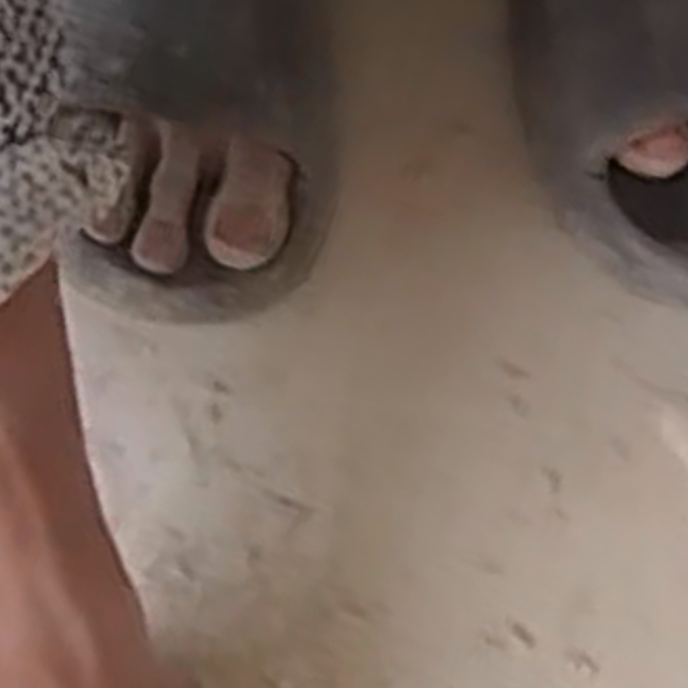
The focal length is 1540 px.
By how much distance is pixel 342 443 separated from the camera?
1.865 feet

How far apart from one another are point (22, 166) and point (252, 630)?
0.21 m

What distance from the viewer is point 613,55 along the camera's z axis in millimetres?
549

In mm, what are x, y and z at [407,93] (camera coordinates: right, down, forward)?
(25, -99, 605)

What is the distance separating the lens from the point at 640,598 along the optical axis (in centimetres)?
55.9

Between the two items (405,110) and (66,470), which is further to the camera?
(405,110)

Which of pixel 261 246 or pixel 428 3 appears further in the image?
pixel 428 3

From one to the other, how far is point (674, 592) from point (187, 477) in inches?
6.96

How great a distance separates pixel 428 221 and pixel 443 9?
87mm

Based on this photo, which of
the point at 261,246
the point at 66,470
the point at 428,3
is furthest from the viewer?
the point at 428,3

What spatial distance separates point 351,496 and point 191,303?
9.1cm

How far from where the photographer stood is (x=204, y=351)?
1.845 feet

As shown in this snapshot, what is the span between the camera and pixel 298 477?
1.845ft

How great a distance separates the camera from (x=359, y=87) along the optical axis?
0.60 m

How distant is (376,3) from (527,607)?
0.24m

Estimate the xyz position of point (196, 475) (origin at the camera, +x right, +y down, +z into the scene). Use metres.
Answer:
(-0.053, 0.047, 0.554)

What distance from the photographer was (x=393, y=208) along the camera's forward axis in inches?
23.45

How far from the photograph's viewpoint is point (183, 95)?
537mm

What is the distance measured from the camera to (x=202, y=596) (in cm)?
54.2

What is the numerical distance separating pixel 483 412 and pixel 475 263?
0.196 ft

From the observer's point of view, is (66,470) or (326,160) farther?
(326,160)

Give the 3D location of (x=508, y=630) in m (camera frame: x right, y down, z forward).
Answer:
(0.057, 0.100, 0.551)

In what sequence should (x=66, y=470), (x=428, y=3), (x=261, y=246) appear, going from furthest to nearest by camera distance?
(x=428, y=3)
(x=261, y=246)
(x=66, y=470)
